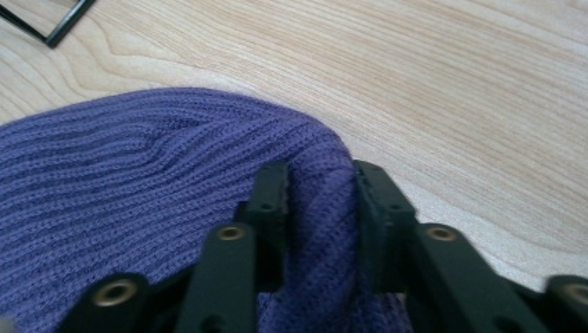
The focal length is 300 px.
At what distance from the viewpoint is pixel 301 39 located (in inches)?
5.59

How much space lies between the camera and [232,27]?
15.3cm

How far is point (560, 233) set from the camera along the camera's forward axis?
9.8 centimetres

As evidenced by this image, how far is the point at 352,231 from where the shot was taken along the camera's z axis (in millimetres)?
88

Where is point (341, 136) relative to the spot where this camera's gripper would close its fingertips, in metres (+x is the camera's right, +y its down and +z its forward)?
(0.010, -0.018, 0.007)

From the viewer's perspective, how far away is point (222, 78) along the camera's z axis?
0.472 ft

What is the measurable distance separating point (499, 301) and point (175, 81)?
0.494ft

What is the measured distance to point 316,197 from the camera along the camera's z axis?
0.299 feet

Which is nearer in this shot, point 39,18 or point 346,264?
point 346,264

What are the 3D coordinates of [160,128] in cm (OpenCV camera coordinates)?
(-5.4, -1.5, 12.2)

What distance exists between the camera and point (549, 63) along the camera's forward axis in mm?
115

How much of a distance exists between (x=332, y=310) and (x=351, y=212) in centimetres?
2.7

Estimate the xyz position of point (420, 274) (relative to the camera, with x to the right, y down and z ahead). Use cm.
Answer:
(2.6, 2.2, 6.1)

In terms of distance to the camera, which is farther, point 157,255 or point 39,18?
point 39,18

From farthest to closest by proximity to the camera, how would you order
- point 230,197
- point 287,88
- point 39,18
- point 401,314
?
point 39,18 > point 287,88 > point 230,197 > point 401,314

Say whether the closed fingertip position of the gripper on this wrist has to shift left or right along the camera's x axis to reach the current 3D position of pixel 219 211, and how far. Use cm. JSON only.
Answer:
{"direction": "left", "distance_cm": 3.4}

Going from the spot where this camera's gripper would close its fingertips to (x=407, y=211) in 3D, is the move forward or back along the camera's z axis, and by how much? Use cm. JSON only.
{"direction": "back", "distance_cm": 4.2}

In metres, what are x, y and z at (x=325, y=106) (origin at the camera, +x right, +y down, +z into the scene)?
(0.013, -0.026, 0.129)

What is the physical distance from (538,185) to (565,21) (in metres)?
0.070

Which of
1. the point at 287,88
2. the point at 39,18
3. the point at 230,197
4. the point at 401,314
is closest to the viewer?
the point at 401,314

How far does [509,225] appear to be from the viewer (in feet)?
0.333

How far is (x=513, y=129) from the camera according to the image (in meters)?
0.111

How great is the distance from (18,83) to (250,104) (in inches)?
5.95

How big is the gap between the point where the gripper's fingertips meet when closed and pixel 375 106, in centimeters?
4.2

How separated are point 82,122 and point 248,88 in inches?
3.00

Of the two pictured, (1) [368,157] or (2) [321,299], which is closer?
(2) [321,299]

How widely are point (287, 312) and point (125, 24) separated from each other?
0.574 ft
